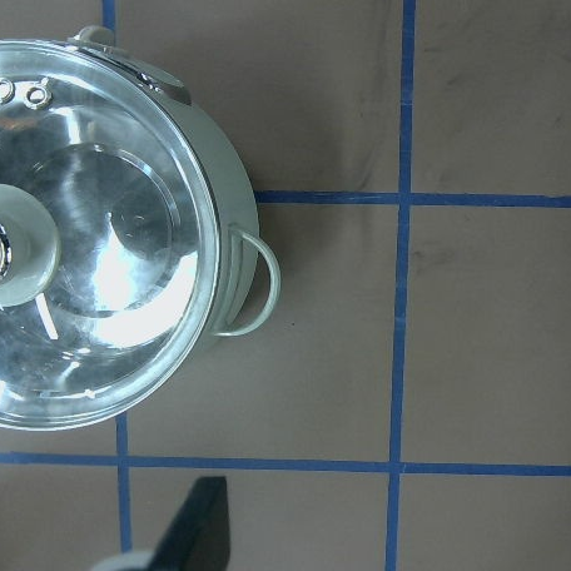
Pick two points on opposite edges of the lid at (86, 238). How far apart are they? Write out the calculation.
Actual size: about 22.9 cm
Endpoints: (86, 54), (86, 423)
Size in pixels = 423 - 54 = 369 px
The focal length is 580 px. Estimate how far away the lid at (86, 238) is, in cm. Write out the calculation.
Depth = focal length * actual size / size in pixels = 580 * 22.9 / 369 = 36.0 cm
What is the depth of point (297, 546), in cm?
53.2
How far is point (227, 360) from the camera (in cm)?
50.7
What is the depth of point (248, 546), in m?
0.533
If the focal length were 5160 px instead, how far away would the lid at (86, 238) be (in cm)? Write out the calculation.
Depth = focal length * actual size / size in pixels = 5160 * 22.9 / 369 = 320.2 cm
